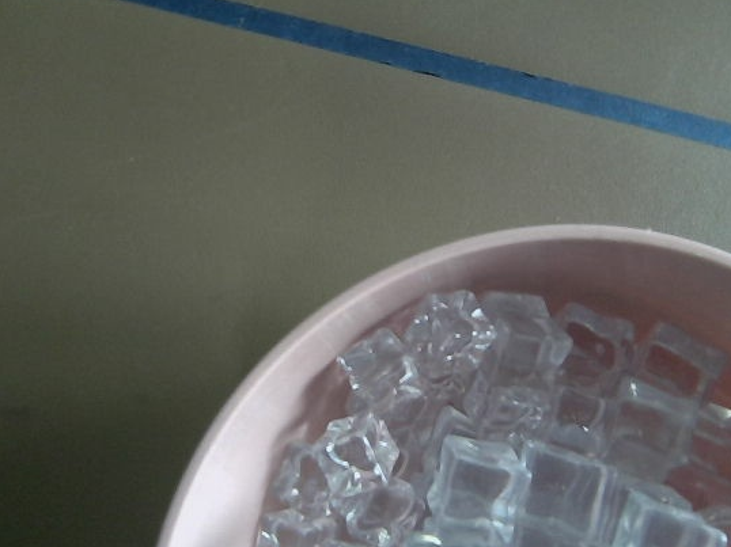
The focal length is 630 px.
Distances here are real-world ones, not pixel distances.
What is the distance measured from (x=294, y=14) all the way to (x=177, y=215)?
103 millimetres

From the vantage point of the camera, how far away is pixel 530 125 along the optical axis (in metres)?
0.273

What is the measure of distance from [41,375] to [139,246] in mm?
68

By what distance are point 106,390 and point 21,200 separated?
89mm

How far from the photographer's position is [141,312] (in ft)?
0.886

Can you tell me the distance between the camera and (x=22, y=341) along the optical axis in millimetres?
271

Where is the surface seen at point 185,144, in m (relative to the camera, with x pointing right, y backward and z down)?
(-0.077, -0.275, -0.055)

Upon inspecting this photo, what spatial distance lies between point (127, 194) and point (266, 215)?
60 millimetres

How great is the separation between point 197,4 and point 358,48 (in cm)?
7.3

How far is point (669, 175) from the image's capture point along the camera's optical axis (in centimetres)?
27.2

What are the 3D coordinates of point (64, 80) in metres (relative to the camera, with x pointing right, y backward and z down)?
(-0.130, -0.278, -0.083)

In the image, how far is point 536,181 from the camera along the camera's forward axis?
0.890 ft

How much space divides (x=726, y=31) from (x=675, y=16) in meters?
0.024

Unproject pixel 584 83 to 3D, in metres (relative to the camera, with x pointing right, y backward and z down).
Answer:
(0.097, -0.277, -0.085)

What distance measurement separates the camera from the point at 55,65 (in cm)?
27.8

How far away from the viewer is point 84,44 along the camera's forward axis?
0.279 metres

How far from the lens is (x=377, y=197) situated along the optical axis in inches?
10.71

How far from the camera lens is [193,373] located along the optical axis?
0.878 feet
